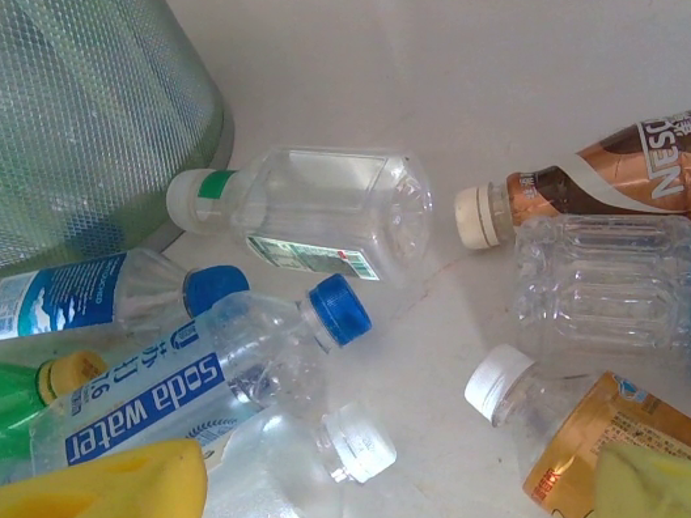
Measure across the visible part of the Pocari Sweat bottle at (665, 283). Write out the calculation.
True span ≈ 5.5 cm
Opposite edges: (664, 359), (667, 217)
Span in pixels = √((667 − 664)² + (359 − 217)²) = 142 px
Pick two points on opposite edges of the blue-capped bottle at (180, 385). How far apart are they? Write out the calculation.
True span ≈ 15.9 cm
Opposite edges: (32, 448), (363, 308)
Span in pixels = √((363 − 32)² + (448 − 308)²) = 359 px
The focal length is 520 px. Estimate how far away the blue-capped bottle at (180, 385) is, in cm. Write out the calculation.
Distance = focal length × true span / span in pixels = 520 × 15.9 / 359 = 23.0 cm
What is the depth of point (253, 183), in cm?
27.8
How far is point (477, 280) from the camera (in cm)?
27.2
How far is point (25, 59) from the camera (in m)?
0.230
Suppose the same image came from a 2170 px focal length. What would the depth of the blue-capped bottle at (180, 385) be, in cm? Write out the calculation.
Distance = focal length × true span / span in pixels = 2170 × 15.9 / 359 = 96.1 cm
